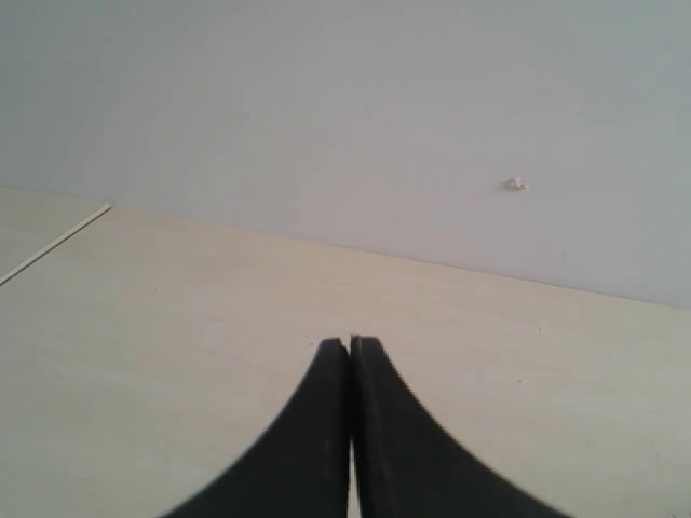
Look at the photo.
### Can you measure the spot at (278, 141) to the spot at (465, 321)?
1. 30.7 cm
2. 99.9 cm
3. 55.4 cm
1.

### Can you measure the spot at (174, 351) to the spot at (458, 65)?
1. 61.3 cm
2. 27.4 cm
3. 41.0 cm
3.

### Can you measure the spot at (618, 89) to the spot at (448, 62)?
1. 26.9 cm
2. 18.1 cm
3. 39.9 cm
2.

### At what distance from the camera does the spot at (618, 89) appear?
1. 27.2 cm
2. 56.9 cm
2.

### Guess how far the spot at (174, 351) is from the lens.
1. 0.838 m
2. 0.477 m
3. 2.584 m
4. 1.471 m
2.

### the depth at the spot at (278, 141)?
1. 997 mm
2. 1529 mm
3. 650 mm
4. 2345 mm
3.

